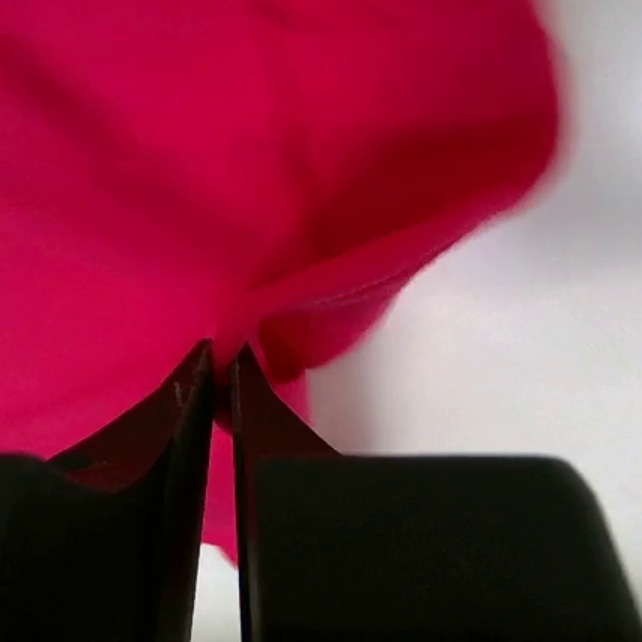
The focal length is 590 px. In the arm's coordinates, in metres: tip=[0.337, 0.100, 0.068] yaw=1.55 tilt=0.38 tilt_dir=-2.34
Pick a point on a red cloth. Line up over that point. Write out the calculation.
Red cloth: pixel (63, 149)
Where the gripper would land: (274, 249)
Offset right in the image ~ -0.071 m
Offset up in the image ~ 0.026 m
Image right, in the arm's axes = (cos(yaw), sin(yaw)) = (cos(1.55), sin(1.55)) = (0.021, 1.000)
Image up, in the arm's axes = (-sin(yaw), cos(yaw)) = (-1.000, 0.021)
Move = offset right * image right + offset up * image up = -0.071 * (0.021, 1.000) + 0.026 * (-1.000, 0.021) = (-0.027, -0.070) m
Target = tip + move = (0.337, 0.100) + (-0.027, -0.070) = (0.310, 0.030) m
Distance to move = sqrt((-0.027)**2 + (-0.070)**2) = 0.075 m
Lined up before moving (within 0.02 m)? 0.075 >= 0.02, so no
